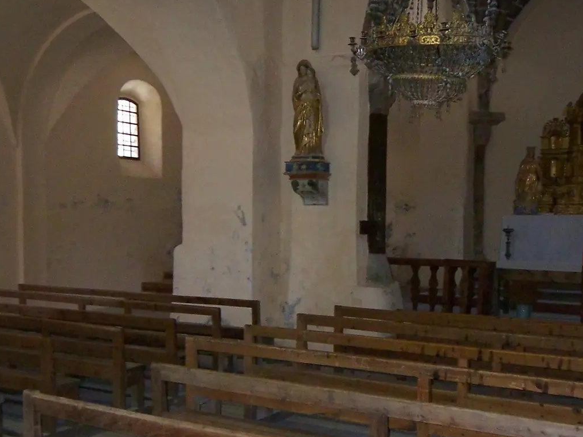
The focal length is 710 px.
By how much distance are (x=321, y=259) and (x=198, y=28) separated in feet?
8.94

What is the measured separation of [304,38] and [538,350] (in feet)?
14.8

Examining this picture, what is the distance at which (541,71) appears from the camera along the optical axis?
38.3 feet

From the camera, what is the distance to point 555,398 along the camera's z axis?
5324 millimetres

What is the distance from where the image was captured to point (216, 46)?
7.29 meters

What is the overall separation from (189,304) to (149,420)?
423cm

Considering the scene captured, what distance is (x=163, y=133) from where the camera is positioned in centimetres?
1254

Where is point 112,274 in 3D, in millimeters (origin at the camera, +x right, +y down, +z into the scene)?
(-2897, 920, 11673)

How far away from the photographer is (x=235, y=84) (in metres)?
7.39

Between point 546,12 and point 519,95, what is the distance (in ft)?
4.72

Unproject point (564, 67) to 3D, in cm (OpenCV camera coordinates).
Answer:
(456, -252, 1156)

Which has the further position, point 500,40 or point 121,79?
point 121,79

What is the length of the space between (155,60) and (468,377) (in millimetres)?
5636

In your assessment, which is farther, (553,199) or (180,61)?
(553,199)

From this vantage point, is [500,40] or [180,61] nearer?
[500,40]

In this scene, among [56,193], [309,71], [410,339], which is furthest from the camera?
[56,193]

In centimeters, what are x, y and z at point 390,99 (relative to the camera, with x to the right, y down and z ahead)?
(117, -139, 824)

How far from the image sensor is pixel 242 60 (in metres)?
7.26

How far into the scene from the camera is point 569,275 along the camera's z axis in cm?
854

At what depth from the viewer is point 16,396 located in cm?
551

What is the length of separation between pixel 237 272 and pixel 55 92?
4862 mm

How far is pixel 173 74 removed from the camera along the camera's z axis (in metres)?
7.82

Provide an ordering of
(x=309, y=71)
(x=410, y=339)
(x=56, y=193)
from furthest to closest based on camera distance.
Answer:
(x=56, y=193)
(x=309, y=71)
(x=410, y=339)
